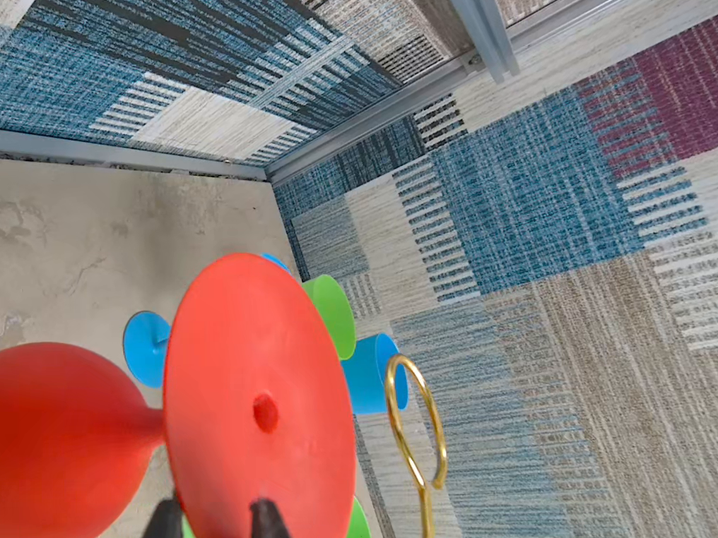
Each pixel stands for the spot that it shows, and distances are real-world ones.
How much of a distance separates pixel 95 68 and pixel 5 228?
161 mm

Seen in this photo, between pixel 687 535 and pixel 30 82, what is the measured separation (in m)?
0.889

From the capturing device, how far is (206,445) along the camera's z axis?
92mm

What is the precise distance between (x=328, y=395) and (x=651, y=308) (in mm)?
676

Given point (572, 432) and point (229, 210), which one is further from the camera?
point (572, 432)

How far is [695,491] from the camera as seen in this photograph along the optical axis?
0.721 m

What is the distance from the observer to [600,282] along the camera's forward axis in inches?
28.86

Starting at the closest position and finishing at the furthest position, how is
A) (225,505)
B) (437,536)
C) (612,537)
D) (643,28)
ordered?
(225,505)
(643,28)
(612,537)
(437,536)

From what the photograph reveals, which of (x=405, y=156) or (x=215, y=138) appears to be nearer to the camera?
(x=215, y=138)

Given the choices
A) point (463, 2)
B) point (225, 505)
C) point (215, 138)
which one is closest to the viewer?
point (225, 505)

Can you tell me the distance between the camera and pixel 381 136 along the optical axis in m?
0.817

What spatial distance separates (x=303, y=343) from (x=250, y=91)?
50.3 centimetres

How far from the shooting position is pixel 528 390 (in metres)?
0.773

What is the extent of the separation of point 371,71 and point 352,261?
0.301m

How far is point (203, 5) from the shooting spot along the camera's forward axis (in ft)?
1.270

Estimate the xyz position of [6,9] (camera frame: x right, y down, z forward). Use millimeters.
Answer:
(-249, -176, 282)

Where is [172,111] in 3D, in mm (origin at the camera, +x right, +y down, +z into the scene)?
(-222, -177, 527)

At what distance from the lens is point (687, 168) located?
2.276 feet

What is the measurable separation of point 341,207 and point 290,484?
757mm

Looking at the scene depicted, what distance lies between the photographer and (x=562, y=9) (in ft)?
2.285

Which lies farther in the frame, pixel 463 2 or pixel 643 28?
pixel 643 28

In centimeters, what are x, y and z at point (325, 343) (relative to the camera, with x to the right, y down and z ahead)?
(-1.1, 2.1, 14.4)

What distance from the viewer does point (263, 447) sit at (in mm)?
107
